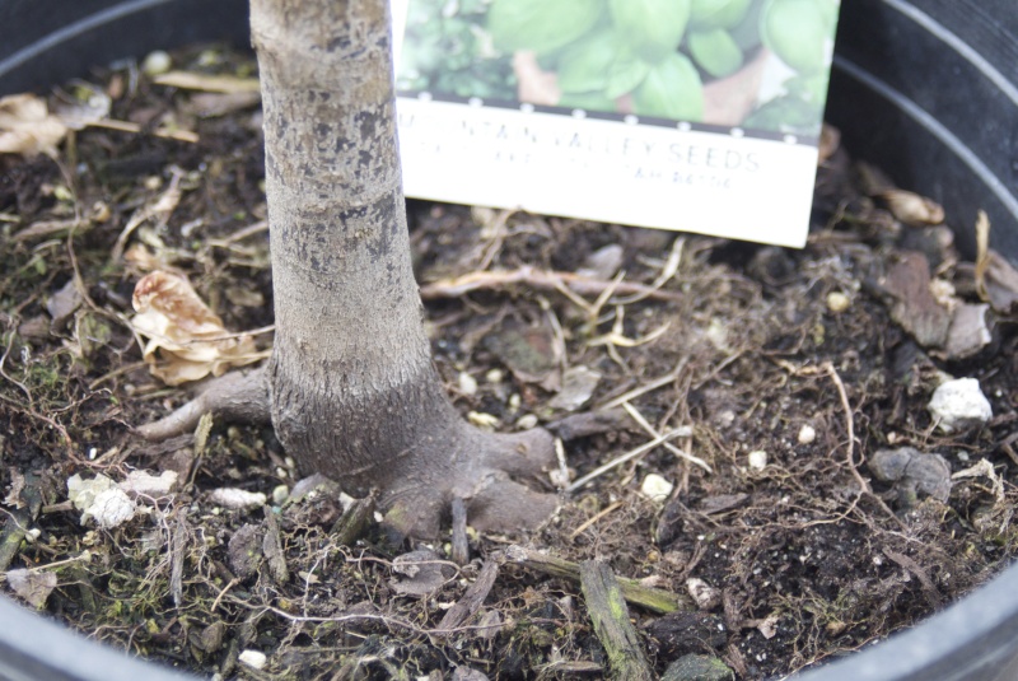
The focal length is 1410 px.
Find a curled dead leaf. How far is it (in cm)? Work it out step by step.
Position in the image: (185, 332)
Endpoints: (135, 289), (228, 368)
Apparent size = √((228 - 135)² + (368 - 289)²) = 122 px
True size ≈ 2.4 cm
Distance from the camera = focal length × true size / apparent size = 1410 × 2.4 / 122 = 27.7 cm
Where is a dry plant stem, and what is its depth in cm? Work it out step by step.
Position in the image: (538, 281)
Endpoints: (421, 287), (681, 297)
Apparent size = √((681 - 421)² + (297 - 287)²) = 260 px
True size ≈ 5.6 cm
Distance from the camera = focal length × true size / apparent size = 1410 × 5.6 / 260 = 30.4 cm
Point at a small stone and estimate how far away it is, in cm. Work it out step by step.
Position in the image: (913, 474)
Endpoints: (869, 460), (949, 485)
Apparent size = √((949 - 869)² + (485 - 460)²) = 84 px
True size ≈ 1.6 cm
Distance from the camera = focal length × true size / apparent size = 1410 × 1.6 / 84 = 26.9 cm
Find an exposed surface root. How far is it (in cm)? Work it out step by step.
Position in the image: (412, 475)
Endpoints: (141, 425), (554, 502)
Apparent size = √((554 - 141)² + (502 - 425)²) = 420 px
True size ≈ 7.9 cm
Distance from the camera = focal length × true size / apparent size = 1410 × 7.9 / 420 = 26.5 cm
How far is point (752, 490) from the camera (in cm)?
26.7
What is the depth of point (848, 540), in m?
0.255
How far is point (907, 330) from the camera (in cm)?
29.0
